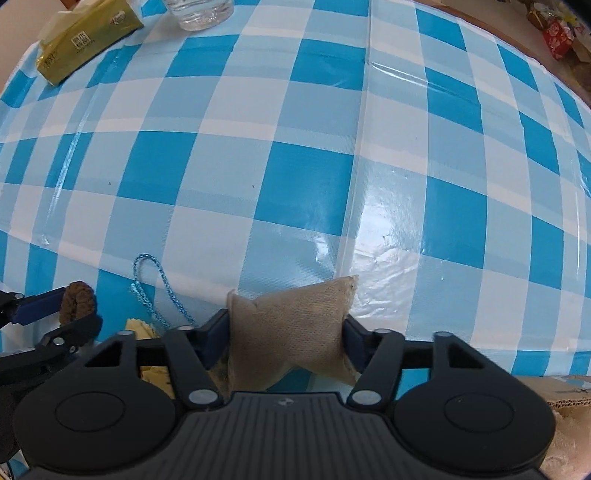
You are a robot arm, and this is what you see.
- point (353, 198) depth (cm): 17.7
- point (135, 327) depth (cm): 16.0
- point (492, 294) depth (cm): 16.6
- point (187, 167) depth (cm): 18.2
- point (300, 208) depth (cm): 17.7
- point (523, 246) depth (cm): 17.1
